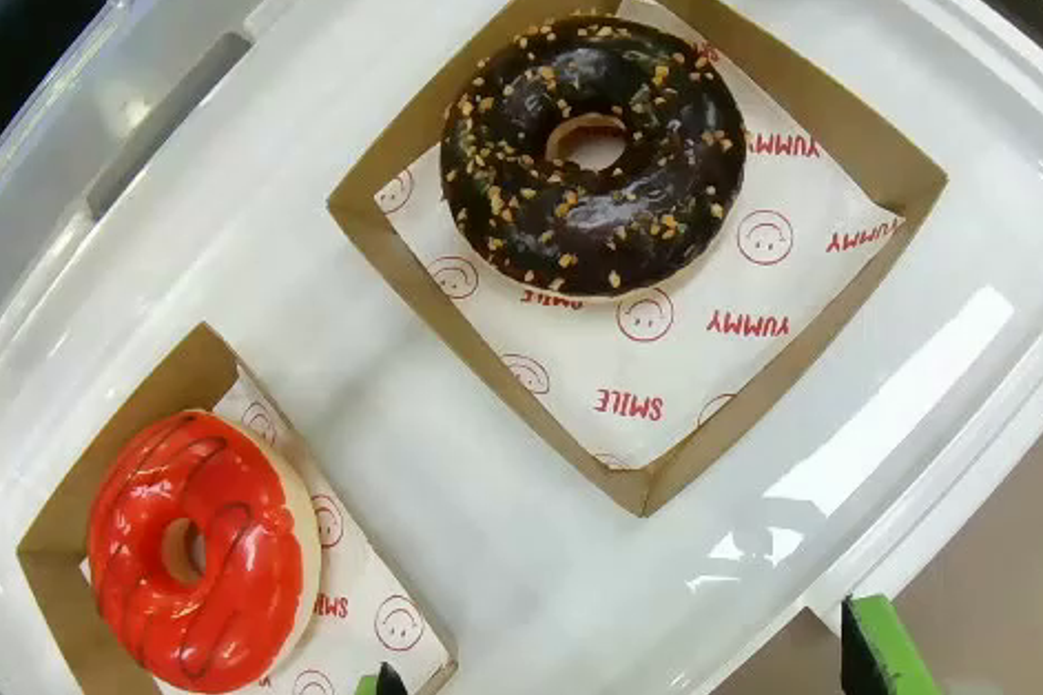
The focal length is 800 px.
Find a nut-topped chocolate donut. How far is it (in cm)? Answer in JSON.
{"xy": [565, 226], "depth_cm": 22.6}
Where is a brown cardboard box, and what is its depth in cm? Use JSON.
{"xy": [904, 182], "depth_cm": 23.2}
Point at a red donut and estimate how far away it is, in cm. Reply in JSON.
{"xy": [211, 631], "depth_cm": 22.5}
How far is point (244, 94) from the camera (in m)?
0.30
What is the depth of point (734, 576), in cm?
22.2
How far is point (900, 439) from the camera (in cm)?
22.0
